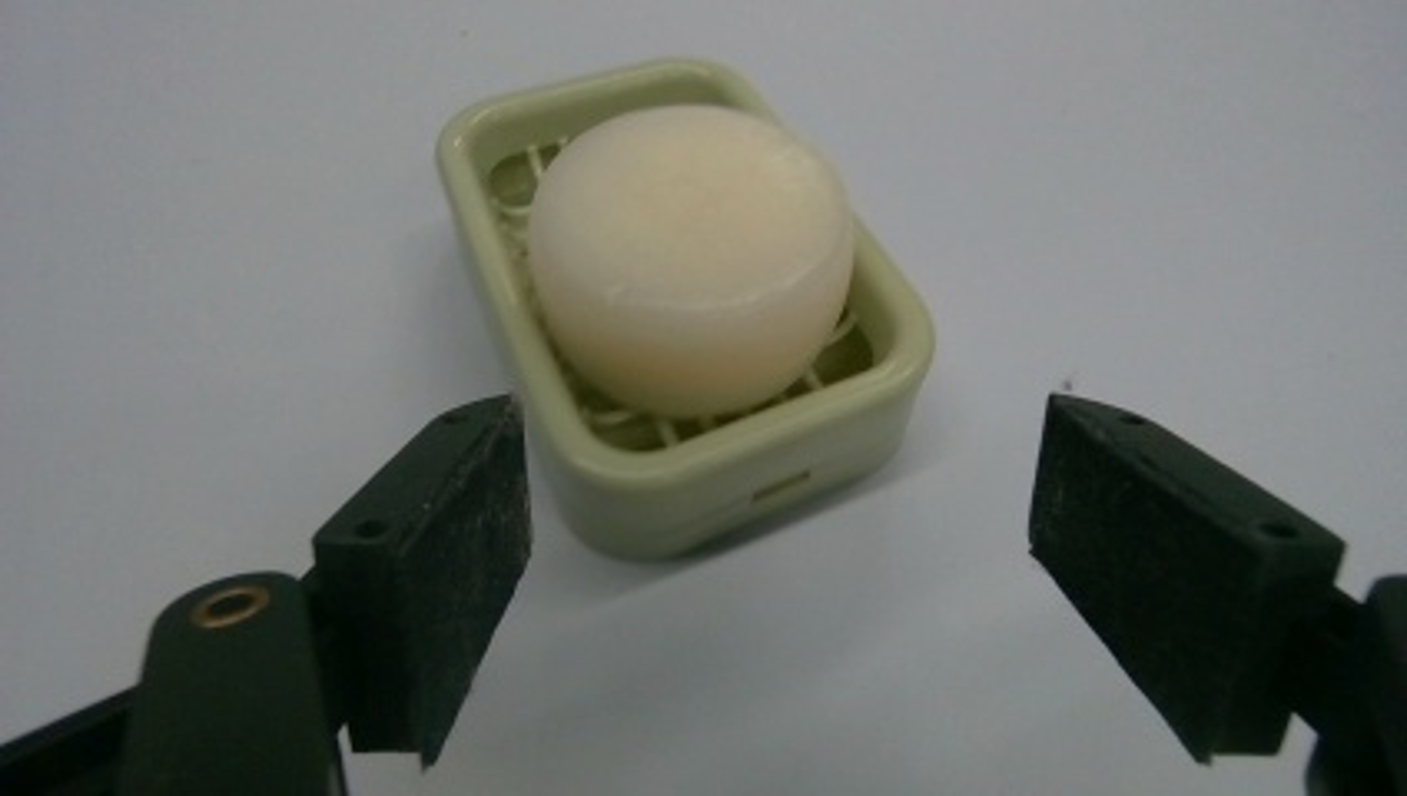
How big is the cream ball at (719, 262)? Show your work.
Real span ≈ 6.3 cm
Opposite edges: (529, 262), (851, 262)
Apparent span = 851 − 529 = 322 px
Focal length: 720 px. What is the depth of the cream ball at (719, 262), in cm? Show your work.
Depth = focal length × real span / apparent span = 720 × 6.3 / 322 = 14.1 cm
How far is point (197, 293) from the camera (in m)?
0.190
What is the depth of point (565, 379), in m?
0.149
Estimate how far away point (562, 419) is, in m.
0.135
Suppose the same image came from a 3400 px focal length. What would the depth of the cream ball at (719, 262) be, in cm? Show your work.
Depth = focal length × real span / apparent span = 3400 × 6.3 / 322 = 66.5 cm
